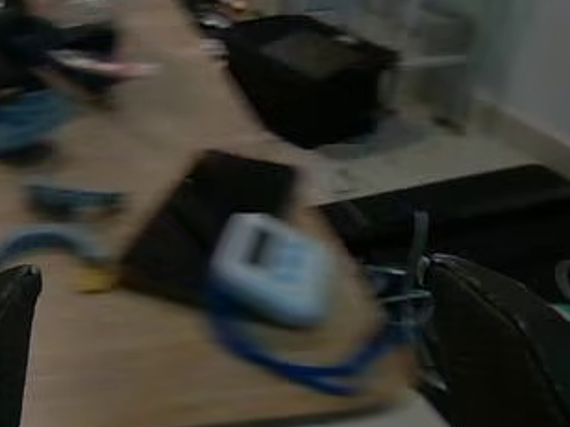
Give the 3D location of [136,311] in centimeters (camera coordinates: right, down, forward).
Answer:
(-7.5, 4.9, 37.1)

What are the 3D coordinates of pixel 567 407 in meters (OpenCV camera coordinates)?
(0.027, 0.019, 0.078)

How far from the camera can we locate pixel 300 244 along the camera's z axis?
0.415m

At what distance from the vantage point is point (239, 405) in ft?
1.072

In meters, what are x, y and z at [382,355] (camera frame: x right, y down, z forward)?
(0.045, 0.067, 0.368)

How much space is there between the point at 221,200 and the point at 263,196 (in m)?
0.029

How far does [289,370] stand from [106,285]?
105mm

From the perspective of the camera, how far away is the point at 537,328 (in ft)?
0.288

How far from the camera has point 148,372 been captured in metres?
0.336

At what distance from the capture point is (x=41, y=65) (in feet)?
1.858

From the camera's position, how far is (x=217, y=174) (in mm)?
485

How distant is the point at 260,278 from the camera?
1.262 ft

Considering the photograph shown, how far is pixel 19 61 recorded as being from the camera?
1.812 feet

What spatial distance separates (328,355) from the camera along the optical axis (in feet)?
1.189
